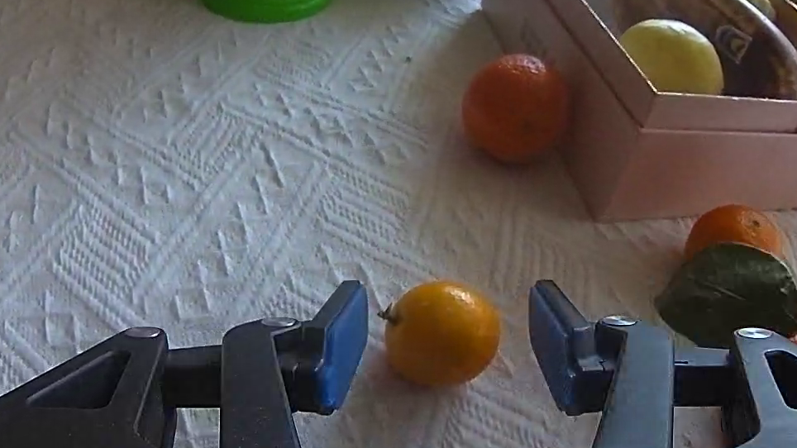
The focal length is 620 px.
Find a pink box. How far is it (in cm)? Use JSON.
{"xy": [642, 153], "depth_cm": 23.8}
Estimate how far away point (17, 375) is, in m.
0.150
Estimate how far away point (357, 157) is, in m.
0.264
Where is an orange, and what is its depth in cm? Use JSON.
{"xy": [514, 104], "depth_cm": 25.9}
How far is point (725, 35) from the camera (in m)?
0.323
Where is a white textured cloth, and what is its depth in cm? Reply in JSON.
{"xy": [69, 164], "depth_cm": 22.3}
